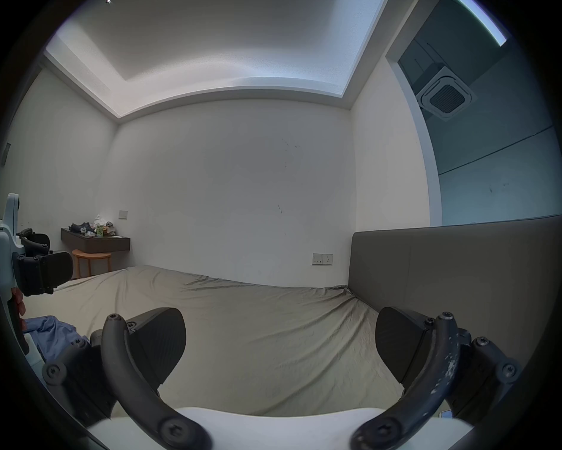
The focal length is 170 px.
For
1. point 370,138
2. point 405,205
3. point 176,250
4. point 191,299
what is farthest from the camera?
point 176,250

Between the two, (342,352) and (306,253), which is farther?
(306,253)

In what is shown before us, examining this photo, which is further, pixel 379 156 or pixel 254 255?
pixel 254 255

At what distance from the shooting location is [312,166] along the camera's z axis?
1.461 m

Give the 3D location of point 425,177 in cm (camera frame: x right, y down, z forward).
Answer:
(71.5, -23.8, 61.0)

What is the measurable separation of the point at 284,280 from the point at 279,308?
18.05 inches

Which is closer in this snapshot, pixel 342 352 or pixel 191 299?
pixel 342 352

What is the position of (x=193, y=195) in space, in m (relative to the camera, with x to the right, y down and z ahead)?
(-0.811, -0.272, 1.417)

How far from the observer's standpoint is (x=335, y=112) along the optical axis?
151.6cm

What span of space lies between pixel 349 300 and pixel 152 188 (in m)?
2.083

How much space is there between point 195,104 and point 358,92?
180.2 centimetres

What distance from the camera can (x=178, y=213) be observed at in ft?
4.600

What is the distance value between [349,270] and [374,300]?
0.458 metres

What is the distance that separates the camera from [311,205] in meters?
1.435

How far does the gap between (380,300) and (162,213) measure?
1934 millimetres

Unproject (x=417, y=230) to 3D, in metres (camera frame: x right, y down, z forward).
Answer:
(0.629, 0.024, 0.611)

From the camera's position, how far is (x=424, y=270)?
527mm

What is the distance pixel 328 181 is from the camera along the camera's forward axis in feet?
4.770

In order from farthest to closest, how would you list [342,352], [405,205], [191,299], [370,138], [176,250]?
1. [176,250]
2. [370,138]
3. [191,299]
4. [405,205]
5. [342,352]

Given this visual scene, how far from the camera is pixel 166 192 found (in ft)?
4.631

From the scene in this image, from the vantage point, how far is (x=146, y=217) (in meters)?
1.390

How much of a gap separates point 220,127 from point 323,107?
1.121m

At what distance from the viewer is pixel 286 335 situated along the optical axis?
24.99 inches
